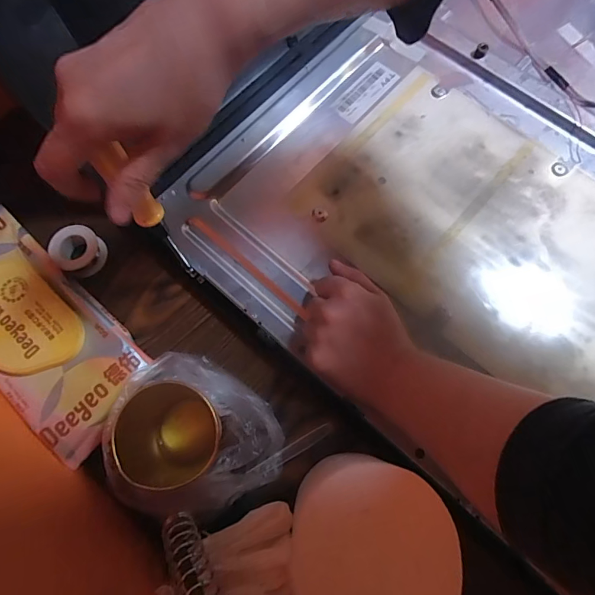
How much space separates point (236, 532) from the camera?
0.919ft

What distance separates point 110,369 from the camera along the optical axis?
1.072 feet

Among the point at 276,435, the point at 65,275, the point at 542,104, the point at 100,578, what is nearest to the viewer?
the point at 100,578

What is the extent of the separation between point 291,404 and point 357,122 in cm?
27.8

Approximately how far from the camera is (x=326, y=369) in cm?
29.8

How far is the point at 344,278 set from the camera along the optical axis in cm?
31.4

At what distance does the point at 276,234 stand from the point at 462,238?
0.17 metres

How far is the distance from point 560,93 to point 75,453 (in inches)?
21.44

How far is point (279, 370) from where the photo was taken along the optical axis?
35.1cm

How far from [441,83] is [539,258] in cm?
20.3

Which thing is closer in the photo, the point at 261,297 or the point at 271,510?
the point at 271,510

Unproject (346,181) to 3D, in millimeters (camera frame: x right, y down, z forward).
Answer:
(47, -110, 385)

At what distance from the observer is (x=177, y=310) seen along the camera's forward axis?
0.37 meters

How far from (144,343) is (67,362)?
0.06 metres

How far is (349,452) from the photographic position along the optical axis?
323 mm

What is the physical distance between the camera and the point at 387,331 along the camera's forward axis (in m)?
0.29

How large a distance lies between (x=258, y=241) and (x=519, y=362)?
0.797ft

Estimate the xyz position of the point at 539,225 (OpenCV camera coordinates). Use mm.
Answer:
(222, -66, 374)

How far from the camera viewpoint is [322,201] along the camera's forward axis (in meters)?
0.38

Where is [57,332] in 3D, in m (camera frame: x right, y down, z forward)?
(-0.195, 0.028, 0.332)

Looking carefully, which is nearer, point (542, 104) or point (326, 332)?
point (326, 332)

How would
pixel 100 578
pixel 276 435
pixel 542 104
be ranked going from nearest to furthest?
pixel 100 578
pixel 276 435
pixel 542 104
